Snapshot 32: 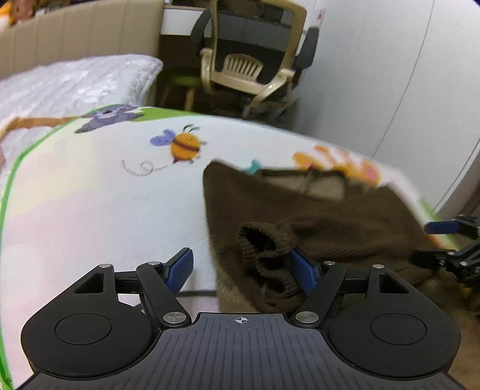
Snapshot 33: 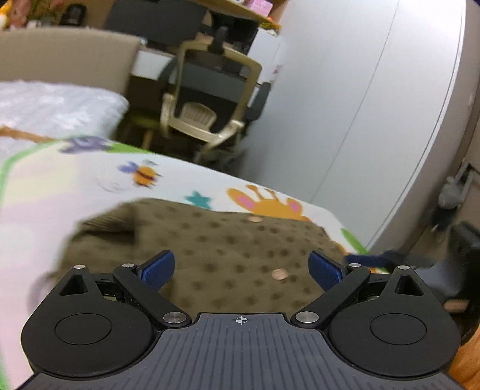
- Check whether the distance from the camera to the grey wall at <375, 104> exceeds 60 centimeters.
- yes
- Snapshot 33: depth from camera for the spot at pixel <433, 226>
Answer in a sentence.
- I'd estimate 87.0 centimeters.
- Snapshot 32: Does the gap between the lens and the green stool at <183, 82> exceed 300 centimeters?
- no
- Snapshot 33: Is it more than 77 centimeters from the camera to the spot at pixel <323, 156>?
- yes
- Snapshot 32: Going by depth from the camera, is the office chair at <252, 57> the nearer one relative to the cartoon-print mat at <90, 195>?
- no
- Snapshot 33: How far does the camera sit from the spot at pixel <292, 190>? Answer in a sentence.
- I'd estimate 120.7 centimeters.
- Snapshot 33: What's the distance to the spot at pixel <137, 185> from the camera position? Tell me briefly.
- Estimated at 32.0 centimeters.
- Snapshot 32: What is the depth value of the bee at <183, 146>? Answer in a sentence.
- That's 27.3 centimeters.
